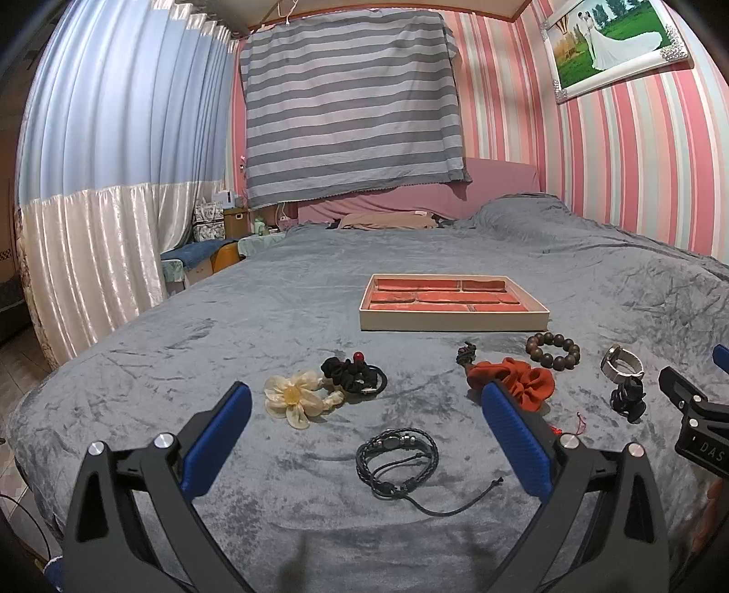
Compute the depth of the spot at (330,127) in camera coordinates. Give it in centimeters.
Roughly 185.7 cm
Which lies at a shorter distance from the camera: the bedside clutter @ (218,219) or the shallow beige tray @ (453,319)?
The shallow beige tray
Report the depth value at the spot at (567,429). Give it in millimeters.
Roughly 216 mm
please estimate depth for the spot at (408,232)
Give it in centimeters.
Roughly 158.8 cm
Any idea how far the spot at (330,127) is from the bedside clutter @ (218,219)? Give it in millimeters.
Roughly 1140 mm
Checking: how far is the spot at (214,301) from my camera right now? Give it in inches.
Roughly 23.9 in
